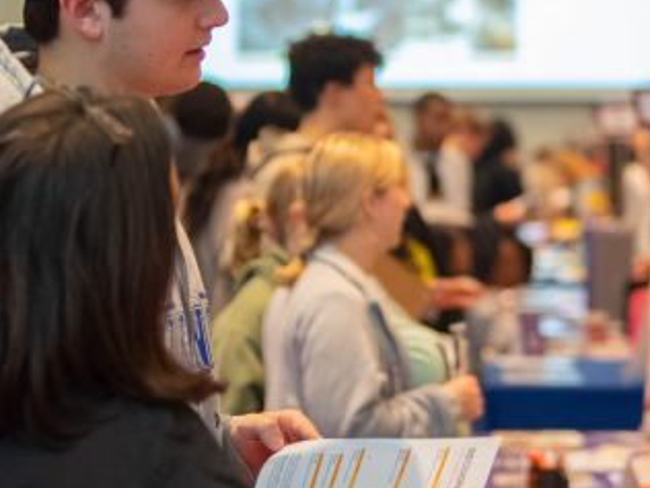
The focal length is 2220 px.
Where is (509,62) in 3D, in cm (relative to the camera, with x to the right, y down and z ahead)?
(133, -131, 1604)

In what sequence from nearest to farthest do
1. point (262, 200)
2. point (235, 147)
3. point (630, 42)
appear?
point (262, 200) < point (235, 147) < point (630, 42)

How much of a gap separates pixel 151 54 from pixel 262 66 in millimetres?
14000

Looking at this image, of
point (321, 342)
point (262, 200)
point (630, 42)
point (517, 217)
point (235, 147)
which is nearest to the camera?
point (321, 342)

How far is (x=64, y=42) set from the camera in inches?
87.4

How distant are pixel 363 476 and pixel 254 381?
2.10m

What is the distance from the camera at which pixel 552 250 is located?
11.9 meters

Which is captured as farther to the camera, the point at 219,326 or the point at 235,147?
the point at 235,147

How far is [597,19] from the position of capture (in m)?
15.9

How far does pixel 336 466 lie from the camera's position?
7.14ft

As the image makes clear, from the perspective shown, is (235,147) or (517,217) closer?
(235,147)

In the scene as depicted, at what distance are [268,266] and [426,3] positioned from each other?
11.9m

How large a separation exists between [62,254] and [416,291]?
3187 millimetres

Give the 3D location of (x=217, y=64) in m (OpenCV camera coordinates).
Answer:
(-0.77, -1.29, 16.24)

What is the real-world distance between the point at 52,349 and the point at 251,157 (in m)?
4.15

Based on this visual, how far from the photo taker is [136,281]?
1.66 meters

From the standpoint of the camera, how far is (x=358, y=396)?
147 inches

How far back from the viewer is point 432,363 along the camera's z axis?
409 cm

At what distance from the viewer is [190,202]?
18.6 ft

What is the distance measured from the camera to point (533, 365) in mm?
7157

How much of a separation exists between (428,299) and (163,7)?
3.03 metres

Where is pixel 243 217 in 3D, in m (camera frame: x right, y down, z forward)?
(-0.16, -0.05, 4.59)

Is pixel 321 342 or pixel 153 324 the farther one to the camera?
pixel 321 342
